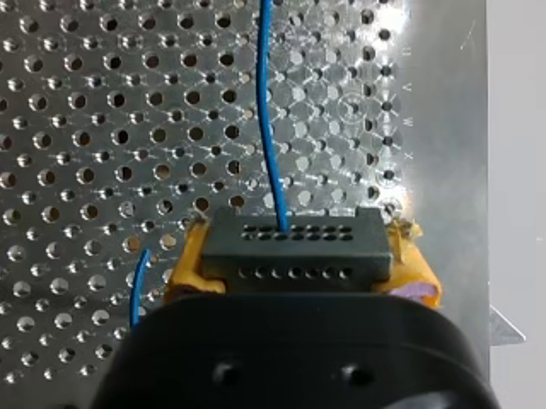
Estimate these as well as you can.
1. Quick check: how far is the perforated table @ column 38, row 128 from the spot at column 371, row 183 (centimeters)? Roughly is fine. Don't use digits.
Twenty centimetres.
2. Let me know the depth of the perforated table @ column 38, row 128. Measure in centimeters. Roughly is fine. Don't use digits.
Thirty centimetres.
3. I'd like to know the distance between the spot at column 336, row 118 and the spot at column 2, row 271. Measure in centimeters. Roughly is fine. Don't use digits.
Twenty-one centimetres.
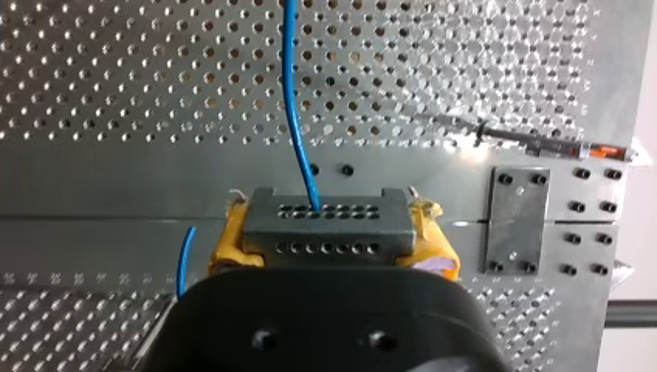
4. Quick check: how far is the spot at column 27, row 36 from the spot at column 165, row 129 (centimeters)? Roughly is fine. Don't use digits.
Thirteen centimetres.
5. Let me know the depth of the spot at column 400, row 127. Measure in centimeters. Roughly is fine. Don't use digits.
Forty-three centimetres.
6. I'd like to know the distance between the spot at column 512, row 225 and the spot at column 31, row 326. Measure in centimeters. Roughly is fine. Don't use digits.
Forty-seven centimetres.
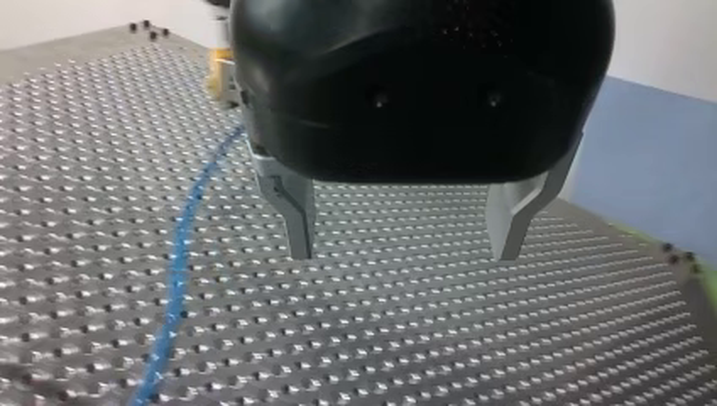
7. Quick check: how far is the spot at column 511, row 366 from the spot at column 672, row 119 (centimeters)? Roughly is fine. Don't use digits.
Eighty-four centimetres.
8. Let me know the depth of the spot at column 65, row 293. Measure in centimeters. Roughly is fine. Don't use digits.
Thirty-one centimetres.
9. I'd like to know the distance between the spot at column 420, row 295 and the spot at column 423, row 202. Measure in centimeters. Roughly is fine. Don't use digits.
Fifteen centimetres.
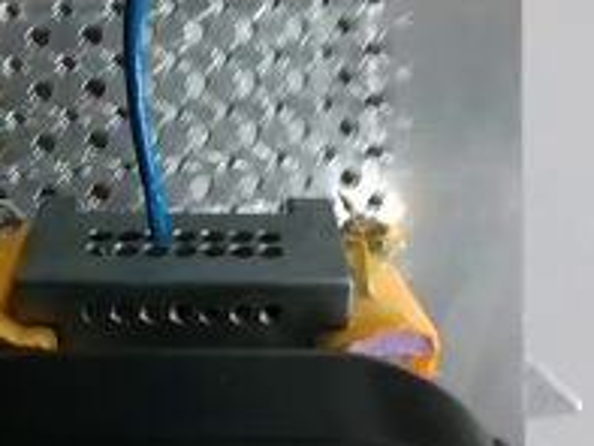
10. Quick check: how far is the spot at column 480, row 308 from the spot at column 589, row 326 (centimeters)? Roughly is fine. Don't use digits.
Nine centimetres.
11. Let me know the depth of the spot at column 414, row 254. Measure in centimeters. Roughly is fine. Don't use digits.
Forty centimetres.
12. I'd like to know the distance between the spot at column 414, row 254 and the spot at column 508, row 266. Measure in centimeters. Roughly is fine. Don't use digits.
Four centimetres.
